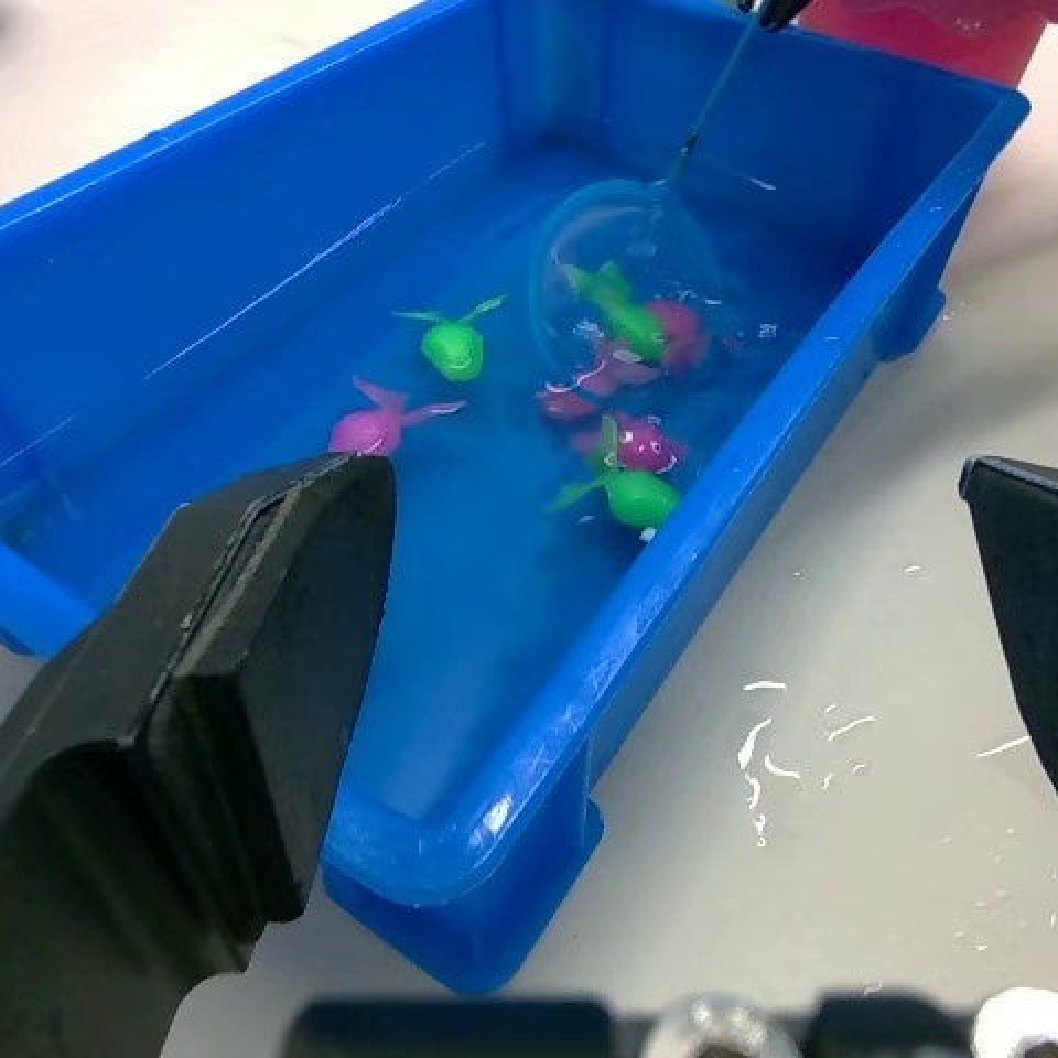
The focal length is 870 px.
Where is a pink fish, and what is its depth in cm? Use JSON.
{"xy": [642, 446], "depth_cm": 24.9}
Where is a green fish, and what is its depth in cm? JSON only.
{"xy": [631, 325], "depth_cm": 27.4}
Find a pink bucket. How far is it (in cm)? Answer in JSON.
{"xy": [979, 38], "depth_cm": 31.9}
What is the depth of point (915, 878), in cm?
19.2
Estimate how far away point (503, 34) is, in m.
0.304
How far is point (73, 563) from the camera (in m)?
0.218
